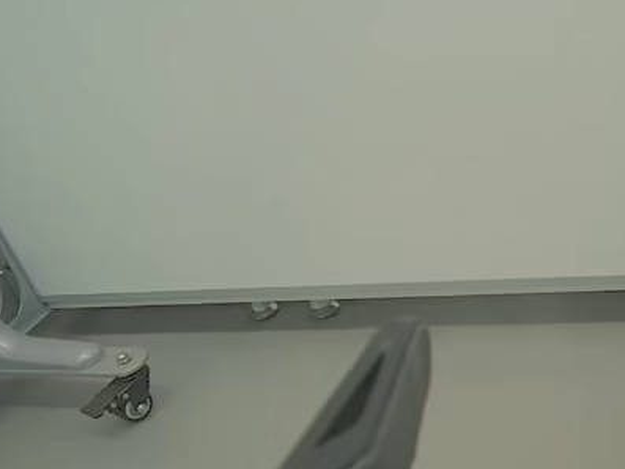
### Is the spot at (477, 419) nearer to the camera than the spot at (107, 306), or the other way round?
the spot at (477, 419)

### Quick one: depth of the spot at (421, 186)?
84.8 cm

### How far does the camera sit from the spot at (380, 77)?
80.1 cm

### What distance separates the spot at (19, 361) from the camera?
100.2 cm

